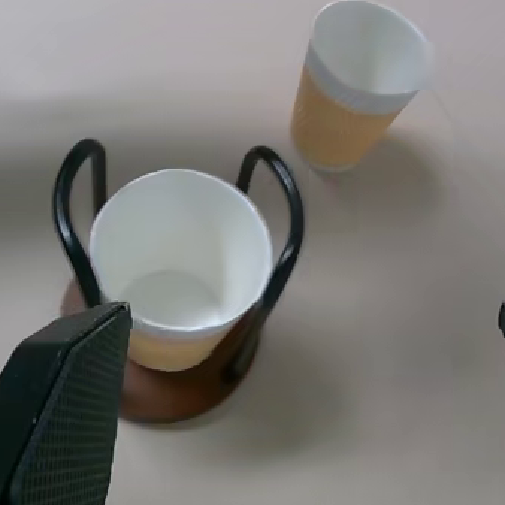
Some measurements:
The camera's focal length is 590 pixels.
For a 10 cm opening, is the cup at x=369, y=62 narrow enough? yes
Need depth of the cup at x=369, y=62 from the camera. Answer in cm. The depth is 35.4 cm.
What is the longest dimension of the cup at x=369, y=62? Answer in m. Looks like 0.100 m.
